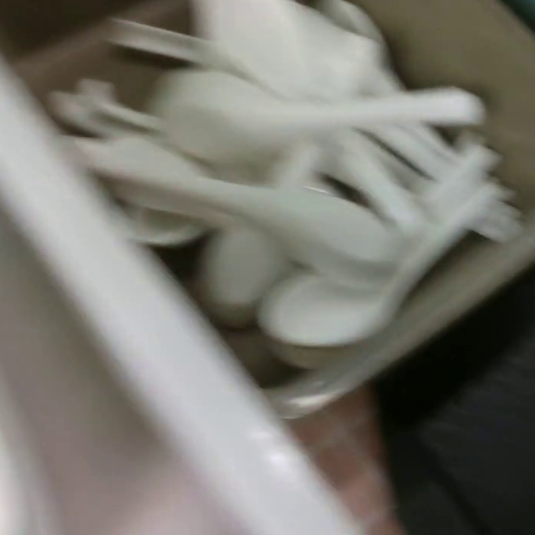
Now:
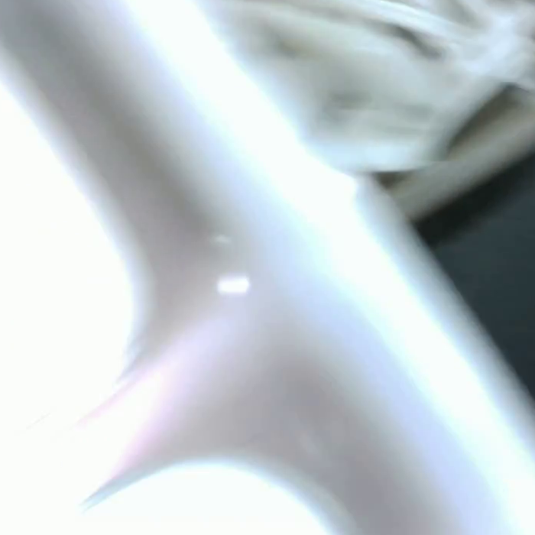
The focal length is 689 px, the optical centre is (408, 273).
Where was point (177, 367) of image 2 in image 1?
out of view
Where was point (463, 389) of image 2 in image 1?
out of view
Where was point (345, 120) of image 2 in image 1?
[284, 292]
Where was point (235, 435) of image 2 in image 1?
out of view
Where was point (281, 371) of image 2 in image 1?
out of view
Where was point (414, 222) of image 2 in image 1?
[381, 396]
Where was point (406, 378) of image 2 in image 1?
out of view
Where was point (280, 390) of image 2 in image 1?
out of view
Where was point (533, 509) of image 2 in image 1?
out of view
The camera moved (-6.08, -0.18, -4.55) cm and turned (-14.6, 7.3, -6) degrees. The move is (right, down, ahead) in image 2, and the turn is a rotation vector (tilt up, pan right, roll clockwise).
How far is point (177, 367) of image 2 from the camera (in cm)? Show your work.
Same point in image 1: out of view, so can't triangulate
Depth ≈ 33.1 cm
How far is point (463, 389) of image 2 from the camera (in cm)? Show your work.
Same point in image 1: out of view, so can't triangulate
Depth ≈ 37.1 cm
